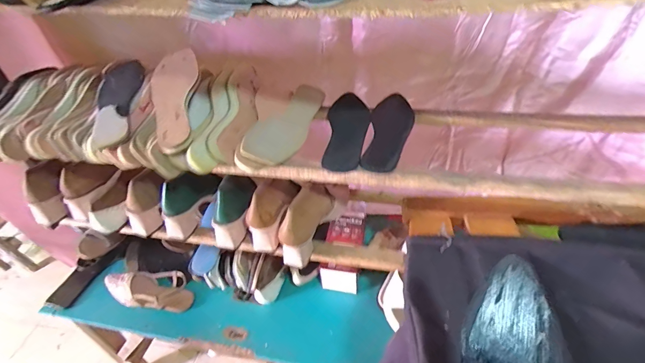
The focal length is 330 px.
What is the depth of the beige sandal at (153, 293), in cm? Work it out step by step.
Opposite edges: (105, 285), (194, 295)
Actual span: about 24.1 cm
Span in the image = sqrt((194 - 105)^2 + (295 - 285)^2) = 90 px
Depth = focal length * actual span / span in the image = 330 * 24.1 / 90 = 88.4 cm
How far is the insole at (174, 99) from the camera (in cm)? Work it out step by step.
Opposite edges: (181, 50), (165, 151)
Actual span: about 17.4 cm
Span in the image = sqrt((181 - 165)^2 + (151 - 50)^2) = 102 px
Depth = focal length * actual span / span in the image = 330 * 17.4 / 102 = 56.3 cm
